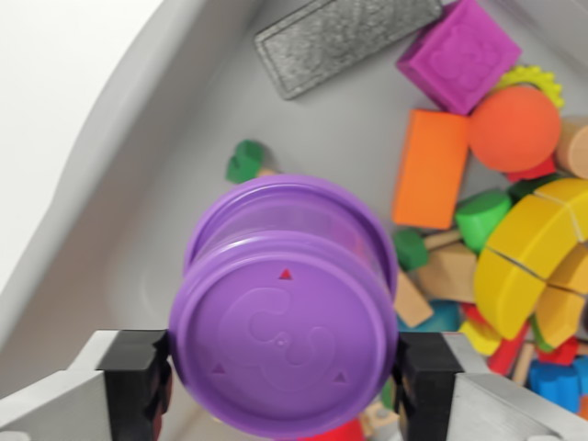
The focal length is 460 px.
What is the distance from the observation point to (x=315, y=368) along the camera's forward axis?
110mm

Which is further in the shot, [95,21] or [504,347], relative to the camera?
[504,347]

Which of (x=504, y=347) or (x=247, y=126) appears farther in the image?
(x=504, y=347)

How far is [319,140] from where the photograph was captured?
0.379 m

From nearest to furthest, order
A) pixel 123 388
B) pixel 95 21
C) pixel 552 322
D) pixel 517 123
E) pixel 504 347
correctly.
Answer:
pixel 123 388
pixel 517 123
pixel 95 21
pixel 552 322
pixel 504 347

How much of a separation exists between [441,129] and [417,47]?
0.212 feet

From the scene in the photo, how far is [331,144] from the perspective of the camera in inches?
14.99

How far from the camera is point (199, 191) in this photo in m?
0.387

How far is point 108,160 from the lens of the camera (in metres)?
0.272

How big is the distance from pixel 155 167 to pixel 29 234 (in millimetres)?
133

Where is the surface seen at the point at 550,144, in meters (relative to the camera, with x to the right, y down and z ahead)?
(0.171, -0.053, 0.320)

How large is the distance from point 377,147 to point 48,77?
263 millimetres

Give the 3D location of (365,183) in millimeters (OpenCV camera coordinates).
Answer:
(54, -33, 391)

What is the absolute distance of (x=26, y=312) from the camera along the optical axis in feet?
0.995

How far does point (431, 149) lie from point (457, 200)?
0.197 feet

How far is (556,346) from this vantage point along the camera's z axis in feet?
1.226

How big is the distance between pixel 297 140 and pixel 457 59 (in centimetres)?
13.3

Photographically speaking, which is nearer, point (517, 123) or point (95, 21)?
point (517, 123)

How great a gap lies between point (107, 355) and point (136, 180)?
260mm

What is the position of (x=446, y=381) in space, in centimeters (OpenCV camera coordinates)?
(3.0, 3.3, 9.6)

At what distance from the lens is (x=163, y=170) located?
0.372m

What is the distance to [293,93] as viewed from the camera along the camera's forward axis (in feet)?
1.121

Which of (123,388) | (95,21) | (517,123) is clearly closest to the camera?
(123,388)
